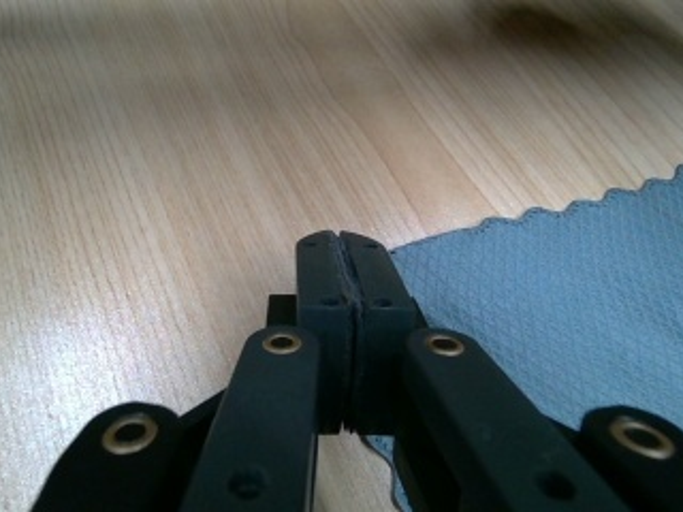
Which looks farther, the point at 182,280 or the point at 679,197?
the point at 679,197

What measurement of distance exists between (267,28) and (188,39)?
0.03 m

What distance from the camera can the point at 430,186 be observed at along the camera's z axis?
0.444 ft

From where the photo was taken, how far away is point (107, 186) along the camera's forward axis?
118mm

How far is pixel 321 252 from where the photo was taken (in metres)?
0.09

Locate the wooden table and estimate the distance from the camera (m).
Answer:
[112, 193], 0.118 m

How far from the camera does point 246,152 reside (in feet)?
0.43

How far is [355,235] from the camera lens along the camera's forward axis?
113mm

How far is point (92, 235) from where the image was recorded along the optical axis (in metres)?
0.11

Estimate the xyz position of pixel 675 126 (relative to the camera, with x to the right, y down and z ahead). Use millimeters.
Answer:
(108, -42, 161)

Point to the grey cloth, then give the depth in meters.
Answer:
[594,321], 0.125 meters

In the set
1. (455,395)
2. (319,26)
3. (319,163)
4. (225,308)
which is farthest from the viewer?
(319,26)

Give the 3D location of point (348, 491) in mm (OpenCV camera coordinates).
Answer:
(1, 47, 93)

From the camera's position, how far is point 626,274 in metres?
0.13

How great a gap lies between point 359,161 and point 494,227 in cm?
4.2

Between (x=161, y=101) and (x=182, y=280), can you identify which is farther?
(x=161, y=101)

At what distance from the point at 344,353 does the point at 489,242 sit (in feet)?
0.22

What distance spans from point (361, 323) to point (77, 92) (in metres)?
0.11

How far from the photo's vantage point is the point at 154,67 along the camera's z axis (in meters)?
0.14
